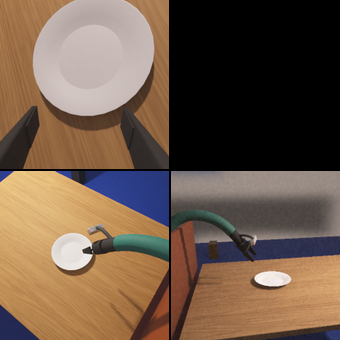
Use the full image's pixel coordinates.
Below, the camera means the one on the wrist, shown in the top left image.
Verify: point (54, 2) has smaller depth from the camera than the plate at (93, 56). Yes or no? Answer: No
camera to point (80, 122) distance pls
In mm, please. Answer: 271 millimetres
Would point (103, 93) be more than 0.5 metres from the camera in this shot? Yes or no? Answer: No
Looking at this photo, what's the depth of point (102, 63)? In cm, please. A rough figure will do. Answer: 27 centimetres
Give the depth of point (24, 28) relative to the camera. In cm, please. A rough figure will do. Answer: 35 centimetres
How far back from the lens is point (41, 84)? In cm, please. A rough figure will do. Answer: 28 centimetres
